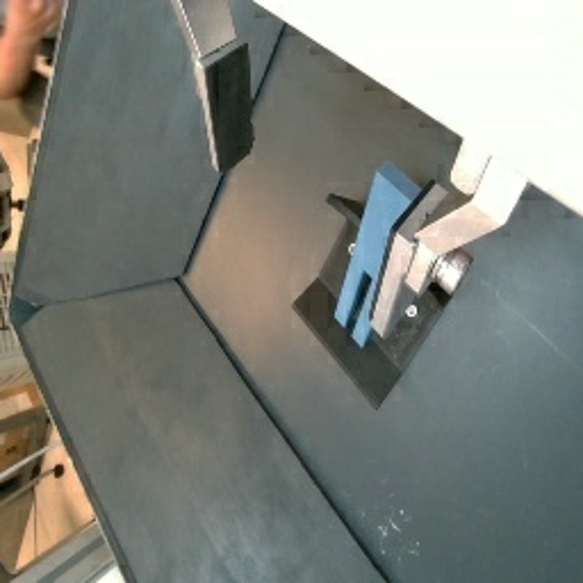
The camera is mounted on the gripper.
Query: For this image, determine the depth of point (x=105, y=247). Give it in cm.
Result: 49.3 centimetres
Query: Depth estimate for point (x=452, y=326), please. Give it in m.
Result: 0.342 metres
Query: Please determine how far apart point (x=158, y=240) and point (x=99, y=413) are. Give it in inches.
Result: 7.4 inches
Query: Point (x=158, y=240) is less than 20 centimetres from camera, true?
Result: no
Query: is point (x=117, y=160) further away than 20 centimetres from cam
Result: yes
